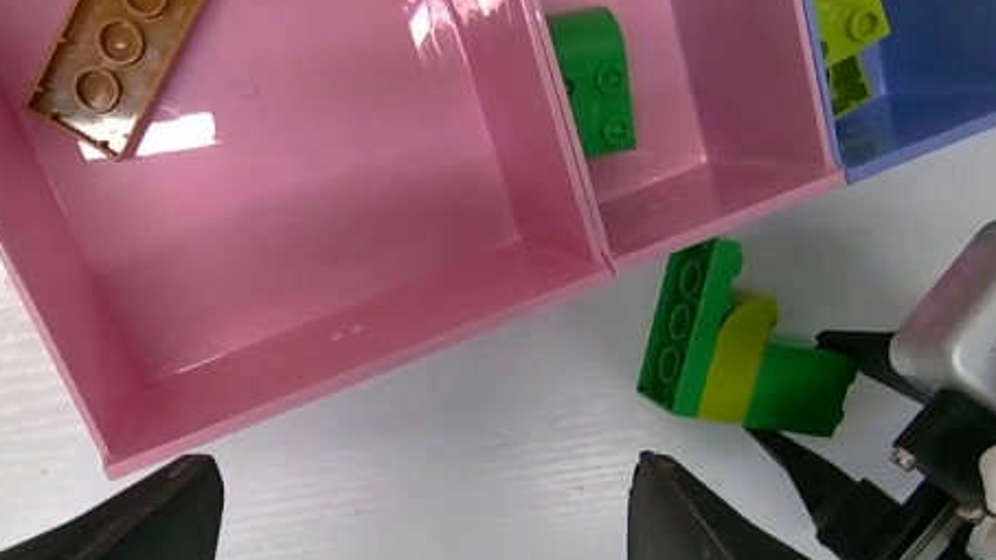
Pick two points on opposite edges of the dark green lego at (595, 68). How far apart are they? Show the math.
Real span ≈ 4.8 cm
Endpoints: (579, 10), (620, 152)
Span in pixels = √((620 - 579)² + (152 - 10)²) = 148 px
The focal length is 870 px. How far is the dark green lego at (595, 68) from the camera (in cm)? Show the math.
Distance from the camera = focal length × real span / span in pixels = 870 × 4.8 / 148 = 28.2 cm
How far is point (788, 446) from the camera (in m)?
0.30
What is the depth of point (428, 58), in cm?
28.5
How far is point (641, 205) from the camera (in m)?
0.29
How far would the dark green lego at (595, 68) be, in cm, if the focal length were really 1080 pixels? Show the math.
Distance from the camera = focal length × real span / span in pixels = 1080 × 4.8 / 148 = 35.0 cm
